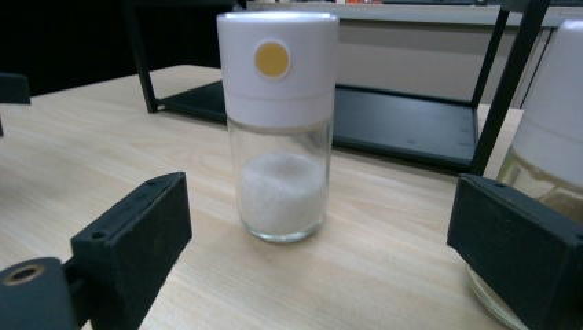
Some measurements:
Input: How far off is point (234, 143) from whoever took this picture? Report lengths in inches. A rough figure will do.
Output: 6 inches
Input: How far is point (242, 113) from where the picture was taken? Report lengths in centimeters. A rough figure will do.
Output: 15 centimeters
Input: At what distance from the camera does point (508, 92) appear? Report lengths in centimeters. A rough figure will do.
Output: 21 centimeters
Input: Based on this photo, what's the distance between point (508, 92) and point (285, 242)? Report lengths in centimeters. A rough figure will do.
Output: 19 centimeters
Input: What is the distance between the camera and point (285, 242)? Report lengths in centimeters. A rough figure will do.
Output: 19 centimeters
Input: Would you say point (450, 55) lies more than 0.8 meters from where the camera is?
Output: yes
